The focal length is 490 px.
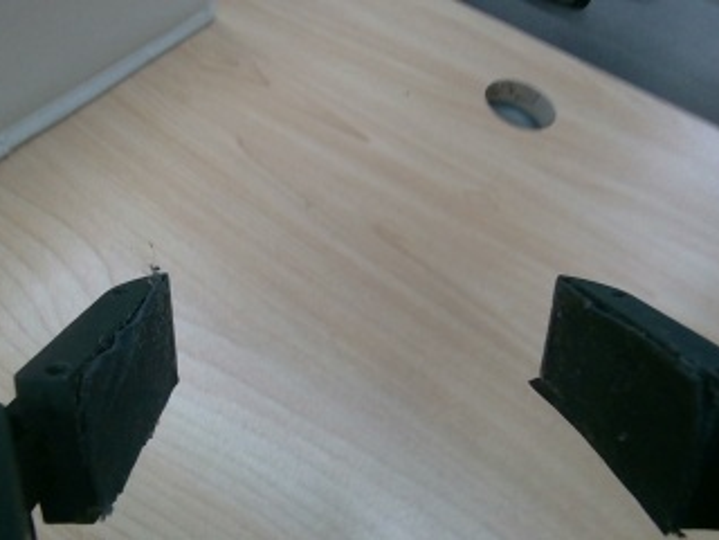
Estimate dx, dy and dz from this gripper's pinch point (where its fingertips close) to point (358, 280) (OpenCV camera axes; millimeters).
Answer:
(0, -2, 124)

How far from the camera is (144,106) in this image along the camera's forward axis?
0.266 m

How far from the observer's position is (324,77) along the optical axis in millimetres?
312

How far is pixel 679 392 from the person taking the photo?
0.235 ft

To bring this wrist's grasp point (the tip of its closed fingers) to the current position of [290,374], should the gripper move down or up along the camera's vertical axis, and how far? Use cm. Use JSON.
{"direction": "down", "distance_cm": 3.8}

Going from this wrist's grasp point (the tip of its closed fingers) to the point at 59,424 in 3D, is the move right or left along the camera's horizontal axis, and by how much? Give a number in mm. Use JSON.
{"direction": "left", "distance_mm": 39}

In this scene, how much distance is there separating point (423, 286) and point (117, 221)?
0.494ft

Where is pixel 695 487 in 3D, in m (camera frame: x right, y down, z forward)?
(0.046, 0.030, 0.071)

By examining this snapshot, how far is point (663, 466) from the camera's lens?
0.075 meters

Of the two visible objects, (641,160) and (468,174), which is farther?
(641,160)

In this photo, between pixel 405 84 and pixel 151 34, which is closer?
pixel 151 34

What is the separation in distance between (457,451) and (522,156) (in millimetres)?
191

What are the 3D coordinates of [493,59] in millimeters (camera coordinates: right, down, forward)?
(96, -153, 363)

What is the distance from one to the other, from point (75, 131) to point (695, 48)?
6.432 feet

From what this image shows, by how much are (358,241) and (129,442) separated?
0.597 feet

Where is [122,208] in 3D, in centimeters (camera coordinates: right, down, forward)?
(-11.5, -3.0, 22.8)

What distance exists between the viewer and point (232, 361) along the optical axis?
201 millimetres

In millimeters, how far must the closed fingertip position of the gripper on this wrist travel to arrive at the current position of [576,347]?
46

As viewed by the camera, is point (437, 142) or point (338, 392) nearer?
point (338, 392)

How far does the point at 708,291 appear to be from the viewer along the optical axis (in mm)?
286

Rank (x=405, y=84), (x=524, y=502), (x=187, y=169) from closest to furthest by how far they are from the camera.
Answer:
(x=524, y=502)
(x=187, y=169)
(x=405, y=84)

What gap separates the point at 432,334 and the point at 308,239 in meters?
0.075

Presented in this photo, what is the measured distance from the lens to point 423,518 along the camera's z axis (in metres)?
0.187

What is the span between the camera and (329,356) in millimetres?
213

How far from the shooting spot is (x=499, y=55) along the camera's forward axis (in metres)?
0.367

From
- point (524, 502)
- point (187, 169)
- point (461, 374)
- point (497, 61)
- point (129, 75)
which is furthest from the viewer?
point (497, 61)

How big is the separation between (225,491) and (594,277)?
214 millimetres
